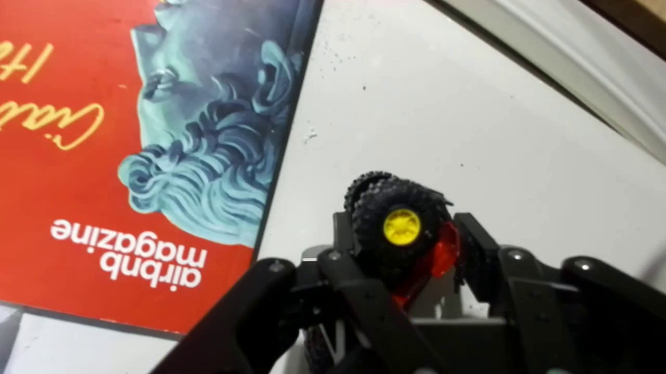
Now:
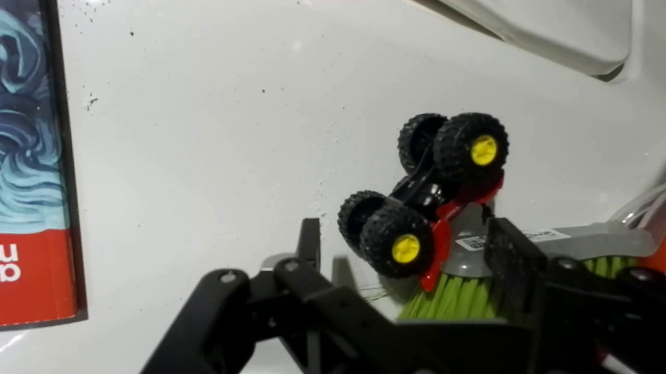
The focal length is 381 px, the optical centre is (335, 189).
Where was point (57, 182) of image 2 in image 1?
[263, 201]
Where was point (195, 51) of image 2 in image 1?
[412, 117]
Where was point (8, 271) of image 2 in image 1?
[190, 276]
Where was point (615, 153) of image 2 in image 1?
out of view
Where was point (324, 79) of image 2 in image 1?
[517, 171]
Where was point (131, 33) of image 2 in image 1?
[363, 87]
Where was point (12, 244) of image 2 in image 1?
[204, 250]
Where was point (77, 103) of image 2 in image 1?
[298, 135]
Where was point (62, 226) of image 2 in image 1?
[251, 245]
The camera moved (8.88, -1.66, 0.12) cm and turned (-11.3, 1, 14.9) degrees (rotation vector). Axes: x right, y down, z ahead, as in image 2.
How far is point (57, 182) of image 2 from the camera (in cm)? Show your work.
In image 1: (263, 201)
Lens distortion: small
Without the rotation = (263, 201) rotated by (11.3, -1, -14.9) degrees = (251, 145)
Parallax in x = 251 − 57 = 194 px
Pixels from centre = 251 − 335 = -84 px
Depth = (focal length × move right − pixels from centre × move ahead) / parallax = (381 × 8.88 − (-84) × 0.12) / 194 = (3383.28 − (-10.08)) / 194 = 3393.36 / 194 = 17.5 cm
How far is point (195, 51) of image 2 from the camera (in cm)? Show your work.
In image 1: (412, 117)
Lens distortion: small
Without the rotation = (412, 117) rotated by (11.3, -1, -14.9) degrees = (377, 18)
Parallax in x = 377 − 195 = 182 px
Pixels from centre = 377 − 335 = 42 px
Depth = (focal length × move right − pixels from centre × move ahead) / parallax = (381 × 8.88 − 42 × 0.12) / 182 = (3383.28 − 5.04) / 182 = 3378.24 / 182 = 18.6 cm
